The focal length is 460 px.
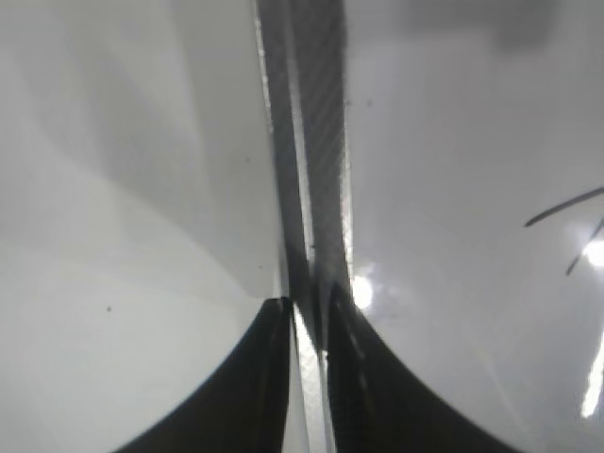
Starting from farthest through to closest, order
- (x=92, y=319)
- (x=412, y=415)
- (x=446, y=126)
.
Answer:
(x=92, y=319)
(x=446, y=126)
(x=412, y=415)

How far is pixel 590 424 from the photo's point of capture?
157mm

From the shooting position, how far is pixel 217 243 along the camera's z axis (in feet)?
0.371

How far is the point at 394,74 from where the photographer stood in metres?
0.093

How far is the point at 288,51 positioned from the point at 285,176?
0.026 metres

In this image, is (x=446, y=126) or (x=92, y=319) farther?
(x=92, y=319)

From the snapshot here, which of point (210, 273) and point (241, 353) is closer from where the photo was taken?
point (241, 353)

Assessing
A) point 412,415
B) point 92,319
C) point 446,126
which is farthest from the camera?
point 92,319

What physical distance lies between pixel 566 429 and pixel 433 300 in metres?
0.081

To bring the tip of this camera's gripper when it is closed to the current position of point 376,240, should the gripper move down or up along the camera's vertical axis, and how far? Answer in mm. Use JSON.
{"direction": "up", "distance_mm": 28}

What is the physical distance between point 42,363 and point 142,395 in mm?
28

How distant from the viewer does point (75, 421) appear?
137 mm

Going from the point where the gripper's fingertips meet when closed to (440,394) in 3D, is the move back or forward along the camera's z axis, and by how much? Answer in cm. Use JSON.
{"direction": "forward", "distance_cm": 2.3}

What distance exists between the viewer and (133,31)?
3.50 inches

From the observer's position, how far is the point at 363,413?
7.0cm

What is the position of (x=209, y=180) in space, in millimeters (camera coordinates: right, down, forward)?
(-21, -7, 105)

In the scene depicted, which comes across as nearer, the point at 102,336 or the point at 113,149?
the point at 113,149

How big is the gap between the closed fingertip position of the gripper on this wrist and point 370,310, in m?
0.018

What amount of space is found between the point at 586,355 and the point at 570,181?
0.063m

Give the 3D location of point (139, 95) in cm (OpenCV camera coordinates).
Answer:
(-3.3, -2.3, 9.5)

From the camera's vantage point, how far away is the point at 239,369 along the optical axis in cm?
8.3

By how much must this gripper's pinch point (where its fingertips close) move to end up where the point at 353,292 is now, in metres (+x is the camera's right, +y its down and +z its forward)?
(0.011, -0.014, 0.000)

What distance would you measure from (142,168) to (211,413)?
0.056 m

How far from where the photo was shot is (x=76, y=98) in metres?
0.094

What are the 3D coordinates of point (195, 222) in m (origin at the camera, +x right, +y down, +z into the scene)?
(-0.025, 0.003, 0.110)

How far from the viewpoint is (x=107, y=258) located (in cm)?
11.2

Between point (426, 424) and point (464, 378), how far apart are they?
8.2 centimetres
